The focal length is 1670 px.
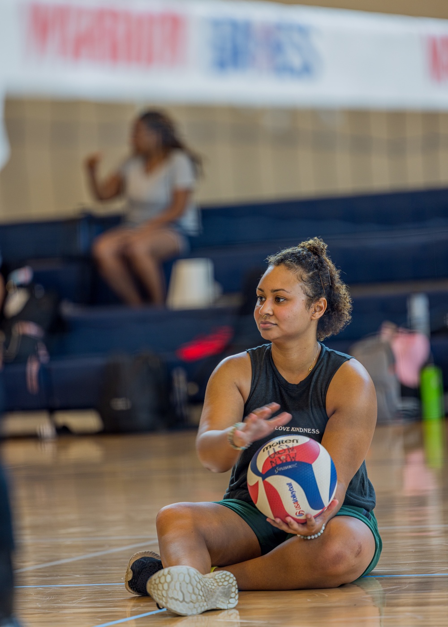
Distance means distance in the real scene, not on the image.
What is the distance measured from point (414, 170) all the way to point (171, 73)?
104 inches

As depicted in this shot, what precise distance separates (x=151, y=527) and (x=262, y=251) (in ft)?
20.7

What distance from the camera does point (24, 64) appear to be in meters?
11.2

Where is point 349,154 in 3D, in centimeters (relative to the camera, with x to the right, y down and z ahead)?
(104, -132, 1384)

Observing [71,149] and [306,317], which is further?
[71,149]

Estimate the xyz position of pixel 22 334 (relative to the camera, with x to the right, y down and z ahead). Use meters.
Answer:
(-1.23, 0.13, 10.16)

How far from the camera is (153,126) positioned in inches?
421

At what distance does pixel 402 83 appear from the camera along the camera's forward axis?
12820mm

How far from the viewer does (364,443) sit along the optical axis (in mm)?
3332

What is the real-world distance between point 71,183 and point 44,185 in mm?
226

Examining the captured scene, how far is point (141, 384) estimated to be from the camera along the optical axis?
9.44m

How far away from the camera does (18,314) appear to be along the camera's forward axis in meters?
10.3

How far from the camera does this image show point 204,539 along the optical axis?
337 centimetres

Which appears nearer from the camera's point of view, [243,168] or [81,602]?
[81,602]

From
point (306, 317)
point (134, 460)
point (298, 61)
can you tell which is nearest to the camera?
point (306, 317)

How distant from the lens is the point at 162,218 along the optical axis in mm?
10812

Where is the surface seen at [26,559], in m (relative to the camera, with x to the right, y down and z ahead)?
(-0.52, 0.65, 4.44)

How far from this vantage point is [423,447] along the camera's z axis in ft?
24.4

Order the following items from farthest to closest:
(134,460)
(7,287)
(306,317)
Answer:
(7,287) → (134,460) → (306,317)

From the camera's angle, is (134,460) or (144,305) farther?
(144,305)

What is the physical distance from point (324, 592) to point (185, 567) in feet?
1.35

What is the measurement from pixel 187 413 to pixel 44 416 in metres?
1.83

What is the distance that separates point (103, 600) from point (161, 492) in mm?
2618
